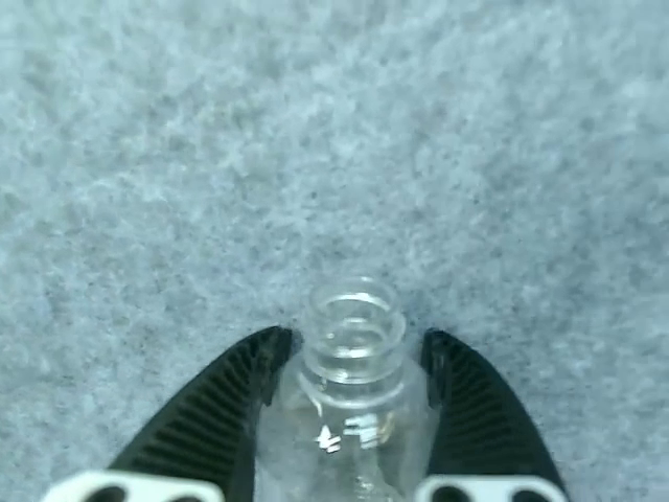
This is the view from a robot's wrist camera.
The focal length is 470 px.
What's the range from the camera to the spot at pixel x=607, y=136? I'd estimate 9.2 cm.
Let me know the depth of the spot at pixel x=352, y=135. The camera is 9.4 cm from the spot at pixel x=352, y=135.
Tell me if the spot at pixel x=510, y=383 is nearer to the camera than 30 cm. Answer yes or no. yes
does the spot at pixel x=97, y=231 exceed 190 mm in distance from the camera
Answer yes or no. no
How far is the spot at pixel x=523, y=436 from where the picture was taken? Approximately 8.6 cm.
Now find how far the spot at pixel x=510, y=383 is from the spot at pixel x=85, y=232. 10.7 cm or so.
